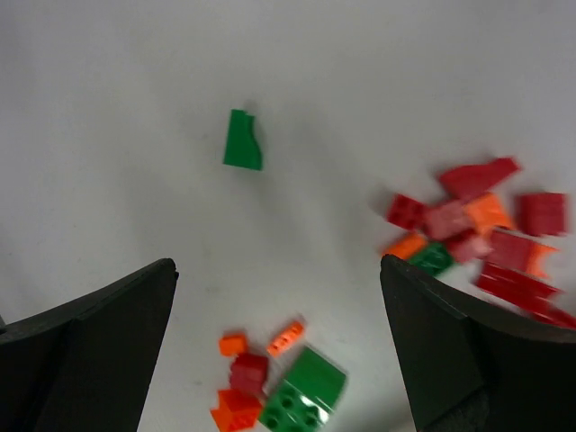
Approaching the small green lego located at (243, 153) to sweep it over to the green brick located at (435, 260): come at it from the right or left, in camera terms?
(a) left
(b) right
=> a
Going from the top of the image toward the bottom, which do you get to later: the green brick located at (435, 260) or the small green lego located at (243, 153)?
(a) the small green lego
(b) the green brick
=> b
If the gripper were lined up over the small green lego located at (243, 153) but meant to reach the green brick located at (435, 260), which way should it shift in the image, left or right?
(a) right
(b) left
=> a
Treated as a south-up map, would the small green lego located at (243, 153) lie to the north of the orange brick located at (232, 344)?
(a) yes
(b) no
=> b
